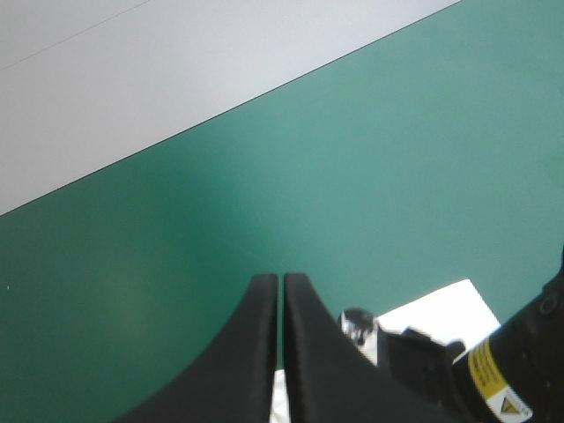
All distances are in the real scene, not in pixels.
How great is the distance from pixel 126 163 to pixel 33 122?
17.8cm

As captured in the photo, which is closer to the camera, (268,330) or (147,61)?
(268,330)

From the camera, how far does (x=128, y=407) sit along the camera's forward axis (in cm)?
47.3

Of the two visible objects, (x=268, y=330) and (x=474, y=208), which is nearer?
(x=268, y=330)

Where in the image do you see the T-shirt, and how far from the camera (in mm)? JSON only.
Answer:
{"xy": [445, 308], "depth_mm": 453}

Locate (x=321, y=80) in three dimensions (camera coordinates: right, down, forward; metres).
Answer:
(0.063, -0.160, 0.638)

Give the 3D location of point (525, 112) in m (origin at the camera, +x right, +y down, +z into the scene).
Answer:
(0.307, -0.096, 0.547)

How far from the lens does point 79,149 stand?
0.654m

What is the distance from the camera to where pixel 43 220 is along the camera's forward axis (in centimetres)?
61.8

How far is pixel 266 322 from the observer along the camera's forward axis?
0.089 metres

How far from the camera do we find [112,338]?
1.679 feet

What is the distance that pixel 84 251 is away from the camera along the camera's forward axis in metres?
0.578

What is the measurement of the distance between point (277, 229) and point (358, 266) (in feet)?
0.353

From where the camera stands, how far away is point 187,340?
0.492 meters

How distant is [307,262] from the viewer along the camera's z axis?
0.507m

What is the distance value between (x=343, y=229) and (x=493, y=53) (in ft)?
1.072

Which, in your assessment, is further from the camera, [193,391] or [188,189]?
[188,189]

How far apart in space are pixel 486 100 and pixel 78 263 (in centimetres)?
56.7
